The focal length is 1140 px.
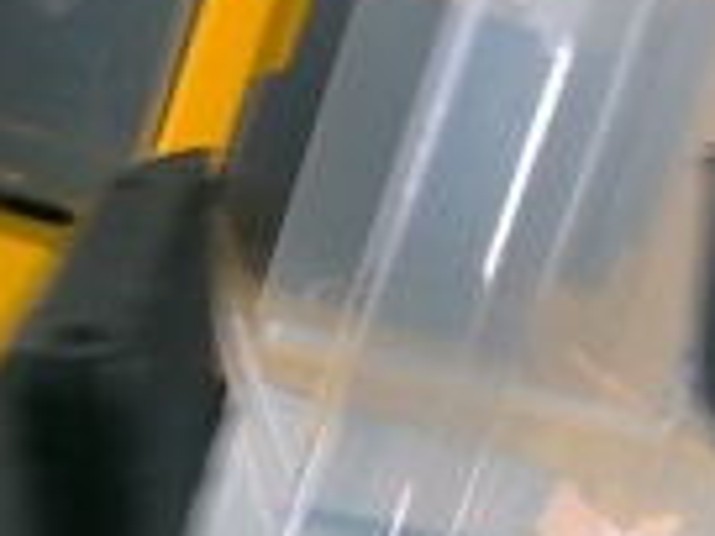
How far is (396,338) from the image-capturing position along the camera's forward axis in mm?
113

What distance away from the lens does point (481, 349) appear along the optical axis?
11.4 cm

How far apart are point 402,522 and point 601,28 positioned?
5.4 cm

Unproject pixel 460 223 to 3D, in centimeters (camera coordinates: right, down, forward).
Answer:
(1.0, -0.4, 11.0)

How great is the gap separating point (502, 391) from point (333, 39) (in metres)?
0.103

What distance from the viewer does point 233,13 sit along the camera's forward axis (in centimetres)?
19.6

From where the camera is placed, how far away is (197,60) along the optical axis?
19.7 centimetres

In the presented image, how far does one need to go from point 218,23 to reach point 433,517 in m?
0.107

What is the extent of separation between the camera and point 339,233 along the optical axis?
20.9cm

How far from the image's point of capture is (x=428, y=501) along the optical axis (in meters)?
0.120

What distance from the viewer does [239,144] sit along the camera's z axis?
8.04 inches

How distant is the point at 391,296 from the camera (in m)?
0.112

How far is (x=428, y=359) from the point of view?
0.114 m

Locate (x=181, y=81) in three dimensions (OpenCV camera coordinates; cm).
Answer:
(-3.1, -3.3, 19.8)

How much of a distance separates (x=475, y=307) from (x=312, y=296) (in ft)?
0.317

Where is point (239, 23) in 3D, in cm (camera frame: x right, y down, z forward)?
(-2.1, -4.3, 19.6)
